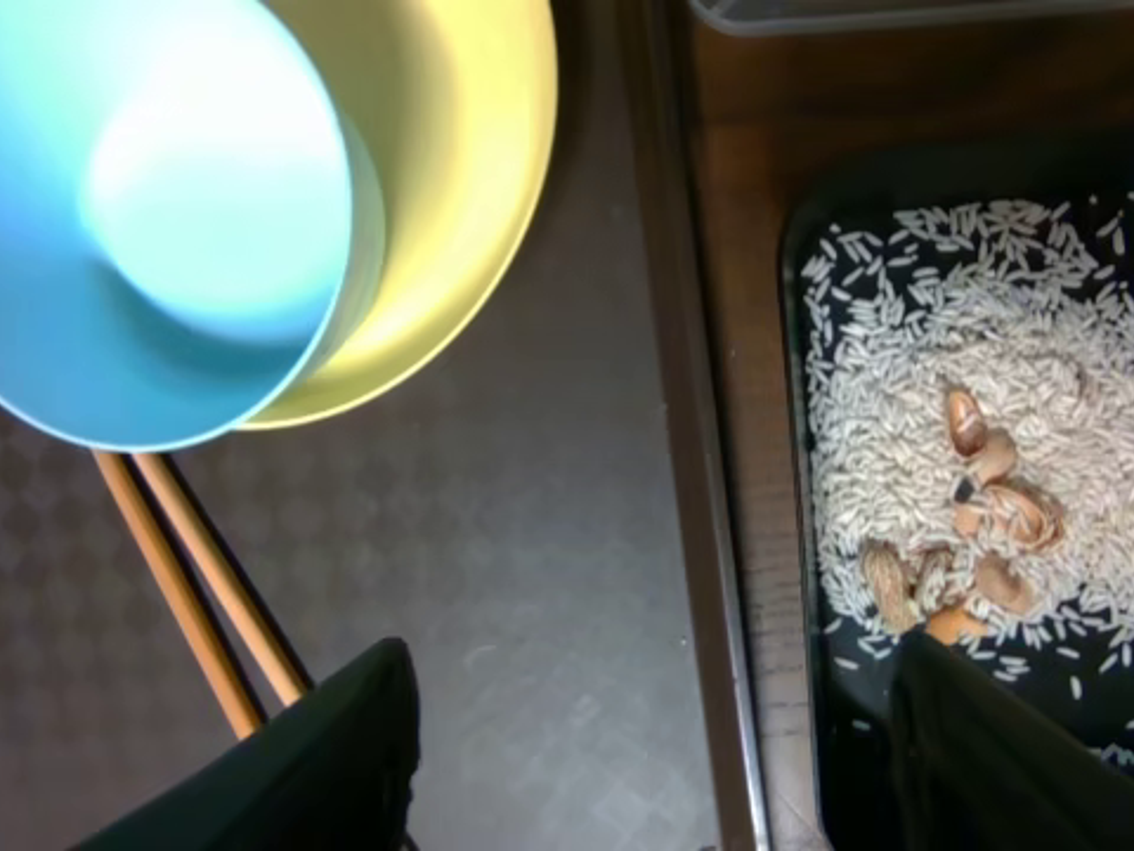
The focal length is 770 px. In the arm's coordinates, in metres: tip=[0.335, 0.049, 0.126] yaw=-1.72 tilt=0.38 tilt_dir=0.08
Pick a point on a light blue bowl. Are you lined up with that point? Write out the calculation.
Light blue bowl: at (124, 190)
Where the gripper would land: (682, 511)
Error right in the image ≈ -0.171 m
Error up in the image ≈ 0.096 m
Image right, in the arm's axes = (cos(yaw), sin(yaw)) = (cos(-1.72), sin(-1.72)) = (-0.149, -0.989)
Image up, in the arm's axes = (-sin(yaw), cos(yaw)) = (0.989, -0.149)
Move = error right · image right + error up · image up = -0.171 · (-0.149, -0.989) + 0.096 · (0.989, -0.149) = (0.120, 0.155) m
Target = tip + move = (0.335, 0.049) + (0.120, 0.155) = (0.455, 0.204) m
Distance to move = √(0.120² + 0.155²) = 0.196 m
Lined up (within 0.02 m)? 0.196 ≥ 0.02, so no
